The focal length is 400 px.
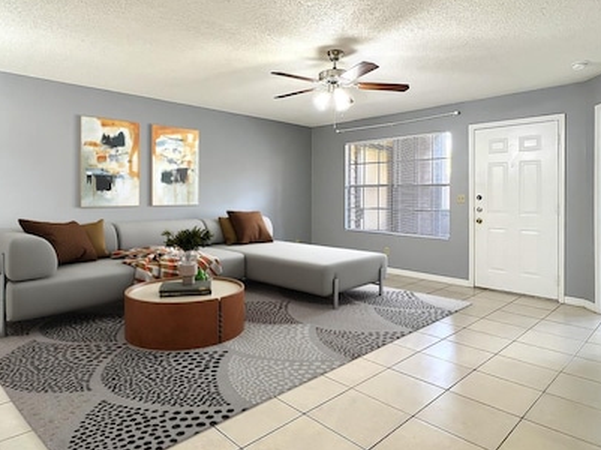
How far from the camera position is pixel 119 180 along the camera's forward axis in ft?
15.3

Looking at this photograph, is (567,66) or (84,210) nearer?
(567,66)

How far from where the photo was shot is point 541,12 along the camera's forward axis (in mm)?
2481

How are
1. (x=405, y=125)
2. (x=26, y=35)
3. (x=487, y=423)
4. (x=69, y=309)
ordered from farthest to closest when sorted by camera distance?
(x=405, y=125) → (x=69, y=309) → (x=26, y=35) → (x=487, y=423)

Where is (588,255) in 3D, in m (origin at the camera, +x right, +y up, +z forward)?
(2.94, -0.30, 4.16)

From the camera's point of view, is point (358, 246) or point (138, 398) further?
point (358, 246)

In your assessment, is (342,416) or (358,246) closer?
(342,416)

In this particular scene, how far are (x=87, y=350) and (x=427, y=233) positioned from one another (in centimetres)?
431

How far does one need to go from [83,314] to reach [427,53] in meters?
3.84

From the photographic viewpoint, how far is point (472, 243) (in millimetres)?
5050

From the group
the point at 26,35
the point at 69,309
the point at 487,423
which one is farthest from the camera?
the point at 69,309

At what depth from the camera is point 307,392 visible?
7.93 feet

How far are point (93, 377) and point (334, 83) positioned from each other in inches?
108

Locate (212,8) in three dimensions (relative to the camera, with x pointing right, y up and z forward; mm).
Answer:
(-557, 1367, 2412)

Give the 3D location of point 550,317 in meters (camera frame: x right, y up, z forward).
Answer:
(2.38, -0.86, 3.92)

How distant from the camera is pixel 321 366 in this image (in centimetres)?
276

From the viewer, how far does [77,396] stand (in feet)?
7.58

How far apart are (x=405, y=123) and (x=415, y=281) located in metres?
2.18

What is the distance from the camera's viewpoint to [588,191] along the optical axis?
13.5 ft

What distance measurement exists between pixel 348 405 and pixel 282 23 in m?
2.41

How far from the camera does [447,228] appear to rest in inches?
211

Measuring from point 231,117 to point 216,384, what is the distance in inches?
164

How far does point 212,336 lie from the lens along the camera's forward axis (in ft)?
9.97
